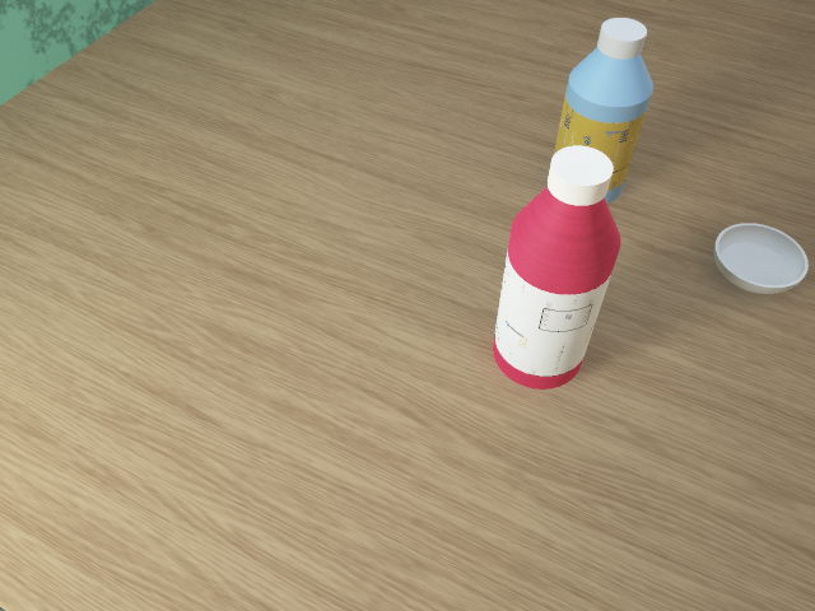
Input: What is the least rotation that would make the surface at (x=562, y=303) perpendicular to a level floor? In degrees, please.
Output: 0 deg
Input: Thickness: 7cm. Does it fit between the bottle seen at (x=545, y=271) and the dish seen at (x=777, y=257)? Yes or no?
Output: yes
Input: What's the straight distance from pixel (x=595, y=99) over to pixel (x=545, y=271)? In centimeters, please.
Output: 18cm
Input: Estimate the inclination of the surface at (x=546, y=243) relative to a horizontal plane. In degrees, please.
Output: 62 deg
